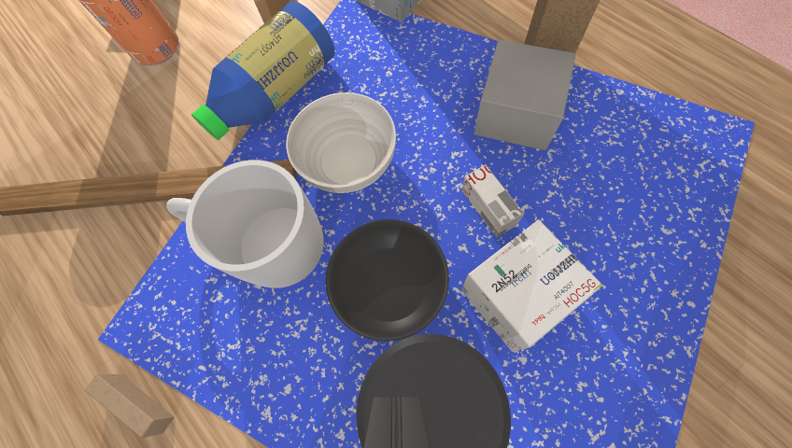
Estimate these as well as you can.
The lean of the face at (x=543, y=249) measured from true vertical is 90°.
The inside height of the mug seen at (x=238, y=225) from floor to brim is 71 millimetres.
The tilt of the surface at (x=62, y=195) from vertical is 90°.
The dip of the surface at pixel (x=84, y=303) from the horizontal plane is 0°.
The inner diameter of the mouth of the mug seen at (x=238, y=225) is 74 millimetres.
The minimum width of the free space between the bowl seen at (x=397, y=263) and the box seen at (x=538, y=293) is 11 millimetres.
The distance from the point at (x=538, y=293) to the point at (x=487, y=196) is 90 millimetres.
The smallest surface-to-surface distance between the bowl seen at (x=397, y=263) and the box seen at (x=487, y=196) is 50 millimetres.
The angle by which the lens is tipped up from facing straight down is 21°.
